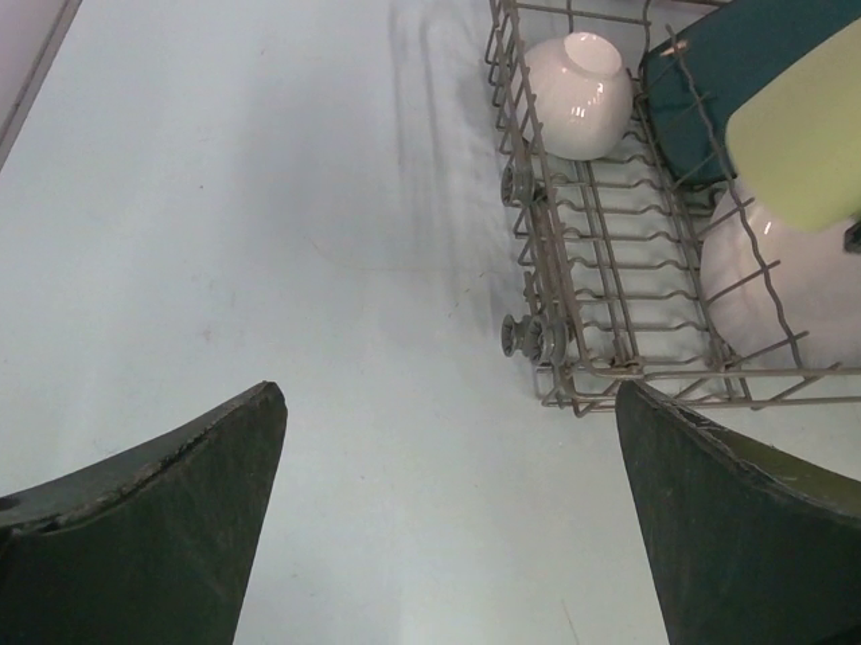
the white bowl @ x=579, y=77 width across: 8.8 cm
